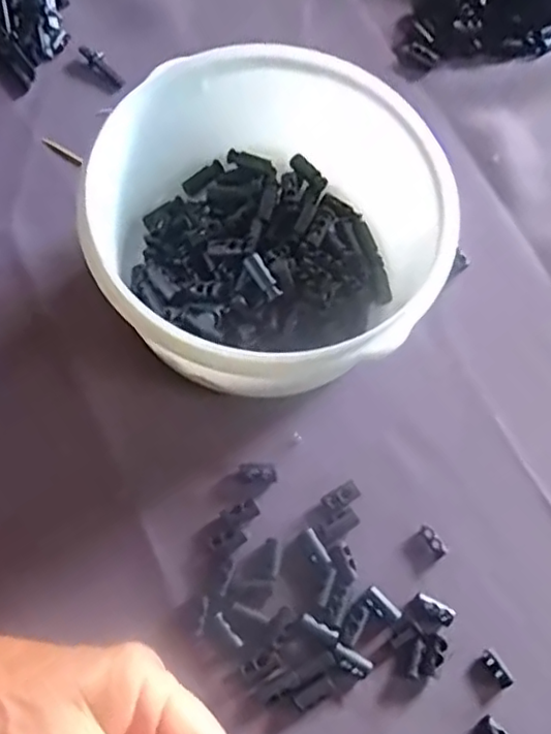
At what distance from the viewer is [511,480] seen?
0.329 m

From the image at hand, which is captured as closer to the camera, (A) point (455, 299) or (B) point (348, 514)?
(B) point (348, 514)

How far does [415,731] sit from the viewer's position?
28.3 cm

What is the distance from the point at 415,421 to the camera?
331 mm

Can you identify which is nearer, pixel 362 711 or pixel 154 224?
pixel 362 711

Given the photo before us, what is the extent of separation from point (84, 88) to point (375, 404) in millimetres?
257

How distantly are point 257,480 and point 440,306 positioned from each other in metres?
0.136

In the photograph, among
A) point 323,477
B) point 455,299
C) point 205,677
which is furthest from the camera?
point 455,299

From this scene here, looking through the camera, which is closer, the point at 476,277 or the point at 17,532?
the point at 17,532

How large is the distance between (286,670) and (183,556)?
0.226 feet

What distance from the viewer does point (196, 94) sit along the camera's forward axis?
0.322 metres

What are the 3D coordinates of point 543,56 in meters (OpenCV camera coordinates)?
(0.164, -0.190, 0.419)

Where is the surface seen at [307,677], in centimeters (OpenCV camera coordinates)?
(1.4, 13.8, 28.2)

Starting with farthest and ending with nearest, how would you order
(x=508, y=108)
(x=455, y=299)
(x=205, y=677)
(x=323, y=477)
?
(x=508, y=108) > (x=455, y=299) > (x=323, y=477) > (x=205, y=677)

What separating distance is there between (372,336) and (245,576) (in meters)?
0.125

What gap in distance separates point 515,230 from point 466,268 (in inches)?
1.60

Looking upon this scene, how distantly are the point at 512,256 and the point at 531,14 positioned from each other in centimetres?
15.9

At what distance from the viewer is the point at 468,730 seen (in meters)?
0.286

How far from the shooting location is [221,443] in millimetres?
328

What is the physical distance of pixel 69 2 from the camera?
0.406 meters

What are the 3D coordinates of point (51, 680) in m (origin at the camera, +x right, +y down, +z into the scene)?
(-0.078, 0.110, 0.218)

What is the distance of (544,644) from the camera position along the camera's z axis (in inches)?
11.92

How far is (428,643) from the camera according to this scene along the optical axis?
0.293m
